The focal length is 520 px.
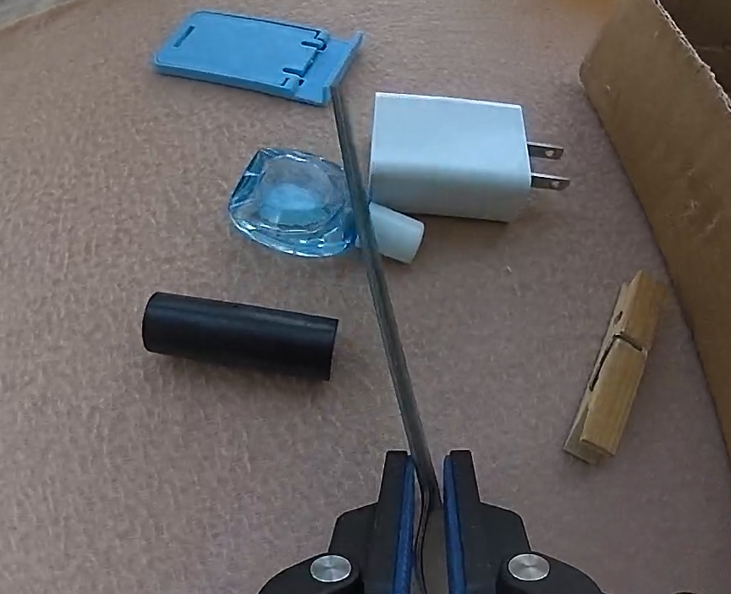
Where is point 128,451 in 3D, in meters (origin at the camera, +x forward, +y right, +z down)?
(0.127, -0.066, 0.040)

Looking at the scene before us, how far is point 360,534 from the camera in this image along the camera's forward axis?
0.09 metres

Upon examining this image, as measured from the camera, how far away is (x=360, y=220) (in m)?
0.14

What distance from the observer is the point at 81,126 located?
6.64 inches

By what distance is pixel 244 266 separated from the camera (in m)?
0.15

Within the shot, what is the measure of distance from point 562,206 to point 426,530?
0.11m

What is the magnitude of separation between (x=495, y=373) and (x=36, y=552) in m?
0.14

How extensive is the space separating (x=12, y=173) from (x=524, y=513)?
209 millimetres

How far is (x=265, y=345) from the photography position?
0.13 metres

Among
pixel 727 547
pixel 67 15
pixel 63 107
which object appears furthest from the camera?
pixel 67 15

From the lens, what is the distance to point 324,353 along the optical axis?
12.8cm

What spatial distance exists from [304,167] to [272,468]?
0.269ft

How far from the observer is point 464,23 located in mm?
197

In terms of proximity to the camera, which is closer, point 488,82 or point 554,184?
point 554,184

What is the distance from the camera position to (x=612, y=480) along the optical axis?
128mm

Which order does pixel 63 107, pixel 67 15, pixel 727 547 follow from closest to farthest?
pixel 727 547 → pixel 63 107 → pixel 67 15

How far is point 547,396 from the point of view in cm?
13.7

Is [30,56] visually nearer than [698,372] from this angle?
No

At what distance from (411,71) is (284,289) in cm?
9.8

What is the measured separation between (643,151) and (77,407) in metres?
0.19

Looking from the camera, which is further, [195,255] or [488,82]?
[488,82]

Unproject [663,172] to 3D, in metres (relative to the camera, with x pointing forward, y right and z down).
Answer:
(0.141, 0.092, -0.041)

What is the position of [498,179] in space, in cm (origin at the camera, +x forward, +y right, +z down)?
(14.0, 3.7, -3.3)
